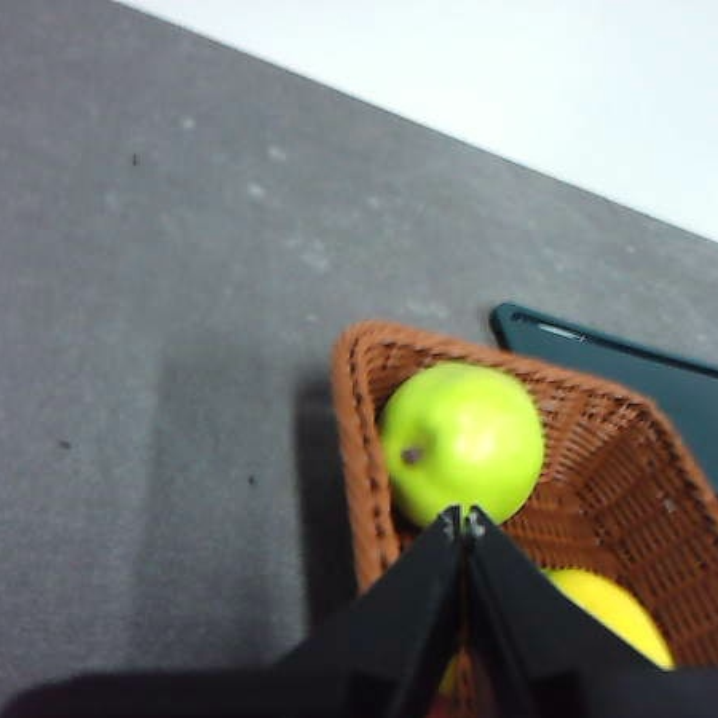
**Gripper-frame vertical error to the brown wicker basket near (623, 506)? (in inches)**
down 4.8in

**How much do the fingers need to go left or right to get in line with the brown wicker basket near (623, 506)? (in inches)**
right 3.3in

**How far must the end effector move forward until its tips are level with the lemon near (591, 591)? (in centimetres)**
10.9cm

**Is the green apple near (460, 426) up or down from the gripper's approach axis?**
down

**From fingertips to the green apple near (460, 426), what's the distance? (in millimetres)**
144mm

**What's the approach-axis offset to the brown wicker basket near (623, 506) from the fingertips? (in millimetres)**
218mm

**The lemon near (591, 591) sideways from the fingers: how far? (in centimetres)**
right 4.7cm

